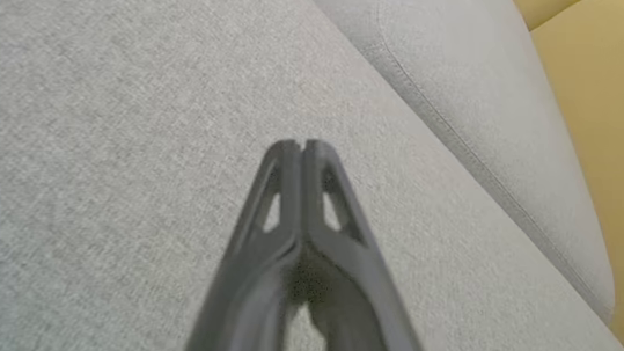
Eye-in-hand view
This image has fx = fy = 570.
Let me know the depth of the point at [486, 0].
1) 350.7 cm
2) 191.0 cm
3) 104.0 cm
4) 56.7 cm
3
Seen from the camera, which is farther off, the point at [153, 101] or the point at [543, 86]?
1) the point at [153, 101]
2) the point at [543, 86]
2
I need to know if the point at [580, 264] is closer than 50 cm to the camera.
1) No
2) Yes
1
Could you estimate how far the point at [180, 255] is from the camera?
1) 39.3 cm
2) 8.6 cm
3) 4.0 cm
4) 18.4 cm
4
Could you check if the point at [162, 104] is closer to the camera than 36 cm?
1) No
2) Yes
2
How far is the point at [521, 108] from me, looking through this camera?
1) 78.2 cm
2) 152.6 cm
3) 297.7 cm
1
